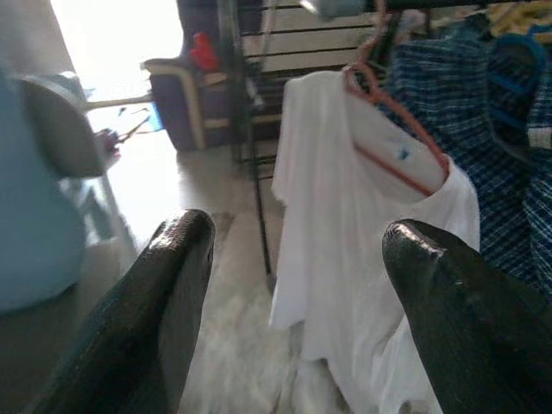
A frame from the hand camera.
**Question:** which is deeper the point at (510, 241) or the point at (328, 381)
[a] the point at (328, 381) [b] the point at (510, 241)
**Answer:** a

**Question:** Length of the straight line joining the point at (142, 268) and the point at (328, 381)?
[a] 72.3 inches [b] 36.5 inches
**Answer:** b

**Question:** What distance is there between the point at (243, 340) and the point at (510, 241)?
[a] 27.9 inches [b] 19.5 inches
**Answer:** a

